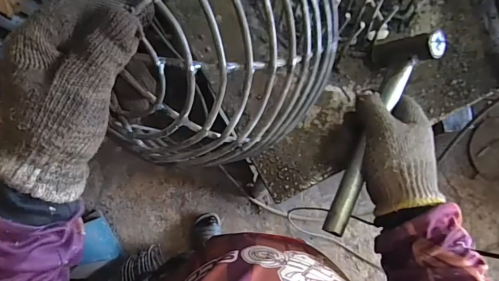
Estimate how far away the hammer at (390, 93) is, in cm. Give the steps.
Edge pixels: (436, 30), (323, 230)
True size across the view ≈ 25.7 cm
Apparent size = √((436 - 323)² + (230 - 30)²) = 230 px
Focal length ≈ 350 px
Distance = focal length · true size / apparent size = 350 · 25.7 / 230 = 39.1 cm
